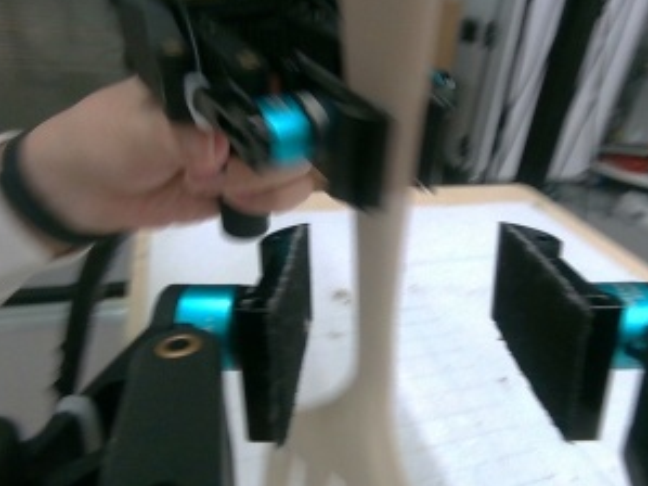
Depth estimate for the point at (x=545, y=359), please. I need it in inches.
about 3.3 inches
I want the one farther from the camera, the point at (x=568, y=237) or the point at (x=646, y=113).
the point at (x=646, y=113)
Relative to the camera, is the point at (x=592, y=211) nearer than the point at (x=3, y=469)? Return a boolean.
false
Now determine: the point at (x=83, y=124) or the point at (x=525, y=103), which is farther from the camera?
the point at (x=525, y=103)
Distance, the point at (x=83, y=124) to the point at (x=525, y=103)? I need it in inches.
about 54.0 inches
